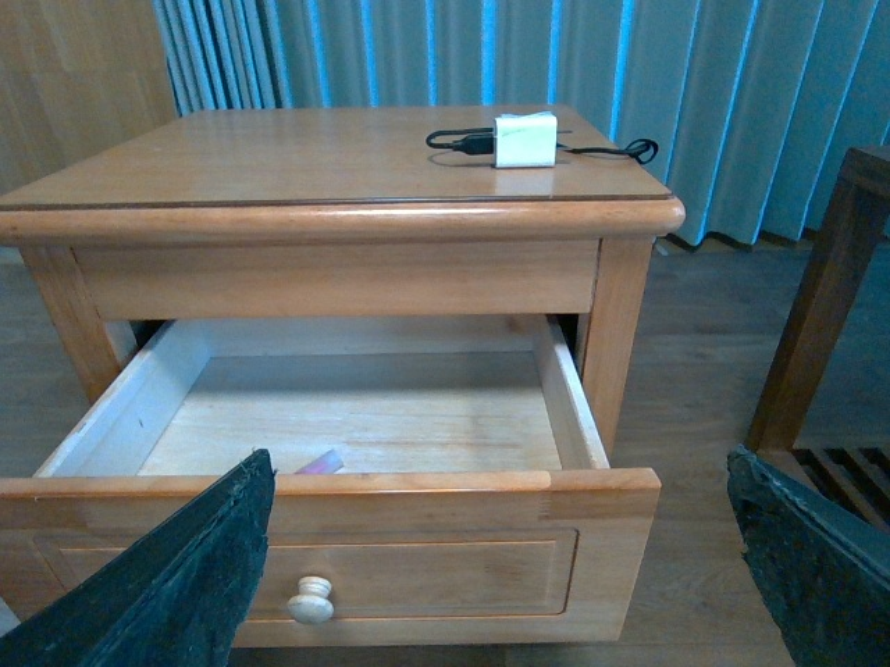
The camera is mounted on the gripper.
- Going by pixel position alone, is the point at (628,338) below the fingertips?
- no
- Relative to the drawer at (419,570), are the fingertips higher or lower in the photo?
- higher
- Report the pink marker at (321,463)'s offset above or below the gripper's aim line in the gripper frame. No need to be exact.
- down 223 millimetres
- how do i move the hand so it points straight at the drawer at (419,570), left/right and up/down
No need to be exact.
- left 23 millimetres; down 195 millimetres
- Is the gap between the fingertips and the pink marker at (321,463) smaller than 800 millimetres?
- yes
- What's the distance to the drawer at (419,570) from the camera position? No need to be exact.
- about 306 millimetres
